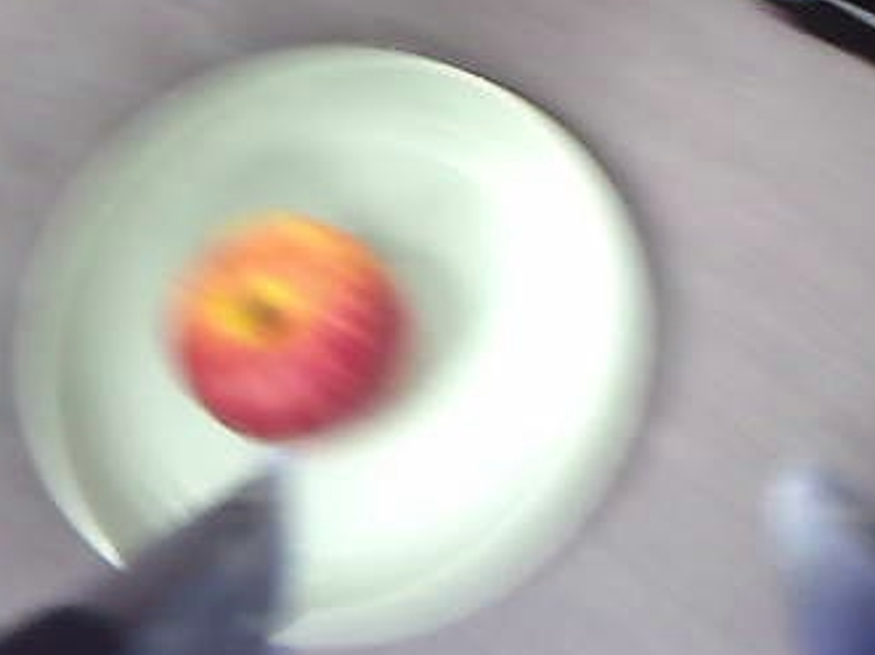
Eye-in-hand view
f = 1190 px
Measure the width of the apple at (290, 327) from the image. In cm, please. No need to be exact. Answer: 7 cm.
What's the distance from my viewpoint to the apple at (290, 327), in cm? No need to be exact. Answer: 35 cm.
